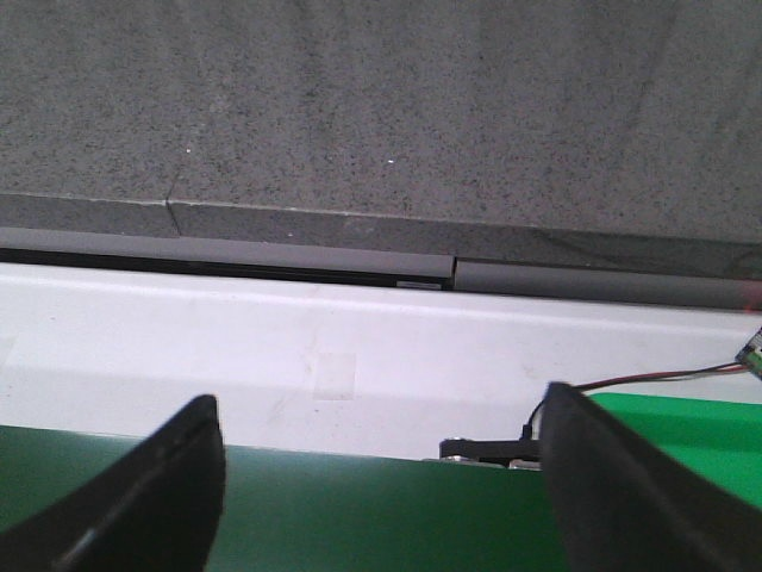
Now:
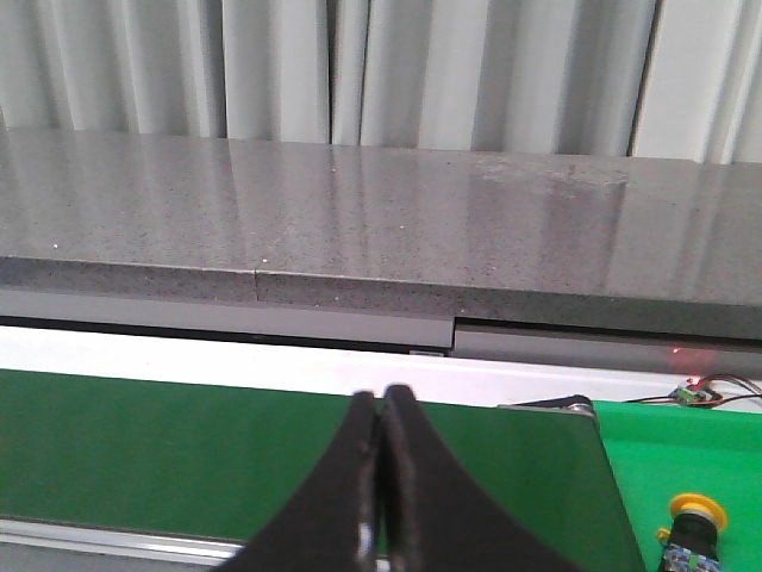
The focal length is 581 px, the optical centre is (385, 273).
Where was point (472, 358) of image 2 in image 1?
[480, 292]
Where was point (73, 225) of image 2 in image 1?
out of view
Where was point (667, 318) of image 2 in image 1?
[759, 264]
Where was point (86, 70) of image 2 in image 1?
out of view
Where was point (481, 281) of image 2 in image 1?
[496, 212]
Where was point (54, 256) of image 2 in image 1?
out of view
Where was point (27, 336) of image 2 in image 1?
out of view
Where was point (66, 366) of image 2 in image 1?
out of view
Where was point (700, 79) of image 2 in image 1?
out of view
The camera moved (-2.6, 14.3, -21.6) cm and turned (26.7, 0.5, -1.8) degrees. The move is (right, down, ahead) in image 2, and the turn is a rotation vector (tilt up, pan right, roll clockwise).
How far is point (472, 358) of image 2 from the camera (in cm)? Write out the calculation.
Same point in image 1: (480, 292)
Lens distortion: small
Without the rotation = (480, 292) rotated by (-26.7, -0.5, 1.8) degrees = (482, 593)
Disparity in y = 593 - 358 = 235 px
Pixels from centre = 593 - 273 = 320 px
Depth = (focal length × move down - pixels from centre × move ahead) / disparity = (581 × 14.3 - 320 × (-21.6)) / 235 = (8308.3 - (-6912)) / 235 = 15220.3 / 235 = 64.8 cm
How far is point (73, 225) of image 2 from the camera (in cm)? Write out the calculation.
Same point in image 1: out of view, so can't triangulate
Depth ≈ 72.5 cm
